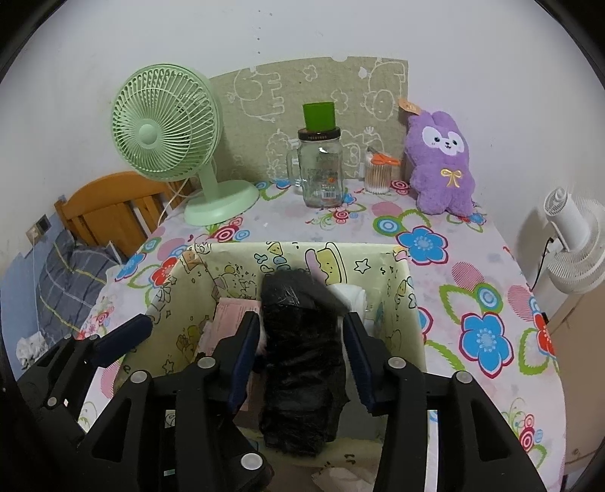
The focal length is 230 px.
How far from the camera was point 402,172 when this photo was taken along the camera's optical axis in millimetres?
466

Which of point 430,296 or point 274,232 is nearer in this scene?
point 430,296

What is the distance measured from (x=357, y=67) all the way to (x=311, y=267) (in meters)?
0.423

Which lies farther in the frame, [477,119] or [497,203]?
[497,203]

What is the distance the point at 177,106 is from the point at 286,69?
252mm

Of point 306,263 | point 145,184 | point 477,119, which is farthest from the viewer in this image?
point 145,184

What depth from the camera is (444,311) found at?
0.739 feet

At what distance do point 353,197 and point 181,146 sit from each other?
0.321m

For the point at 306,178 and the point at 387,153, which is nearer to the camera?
the point at 306,178

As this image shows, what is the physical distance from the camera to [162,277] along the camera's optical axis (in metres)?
0.328

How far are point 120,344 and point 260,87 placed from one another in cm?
50.6

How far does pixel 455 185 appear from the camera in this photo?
0.326 meters

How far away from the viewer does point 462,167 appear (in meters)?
0.321

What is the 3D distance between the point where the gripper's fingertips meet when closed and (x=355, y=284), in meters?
0.083

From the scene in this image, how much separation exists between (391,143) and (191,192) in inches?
20.28

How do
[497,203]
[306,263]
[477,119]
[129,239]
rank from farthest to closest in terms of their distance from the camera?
[129,239]
[497,203]
[477,119]
[306,263]

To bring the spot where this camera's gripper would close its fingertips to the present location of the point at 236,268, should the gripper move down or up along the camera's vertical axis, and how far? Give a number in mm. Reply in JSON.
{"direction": "up", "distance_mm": 28}

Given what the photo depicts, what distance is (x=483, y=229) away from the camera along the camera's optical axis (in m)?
0.321

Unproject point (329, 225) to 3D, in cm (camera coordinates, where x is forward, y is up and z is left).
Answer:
(37.3, 5.5, -4.6)

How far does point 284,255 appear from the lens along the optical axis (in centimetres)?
19.2

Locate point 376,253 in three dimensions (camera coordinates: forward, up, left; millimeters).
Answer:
(177, 5, -60)

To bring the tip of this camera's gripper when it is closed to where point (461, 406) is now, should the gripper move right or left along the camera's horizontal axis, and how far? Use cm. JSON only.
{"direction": "right", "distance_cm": 5.0}

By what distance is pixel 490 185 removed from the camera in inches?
16.77

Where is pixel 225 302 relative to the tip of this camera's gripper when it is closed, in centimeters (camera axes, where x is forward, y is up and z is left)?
(6.2, -0.1, 6.6)

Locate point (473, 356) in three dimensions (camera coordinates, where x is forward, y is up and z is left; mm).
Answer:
(178, -101, -180)

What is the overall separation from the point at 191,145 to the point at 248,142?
217mm

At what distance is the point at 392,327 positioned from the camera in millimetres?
153
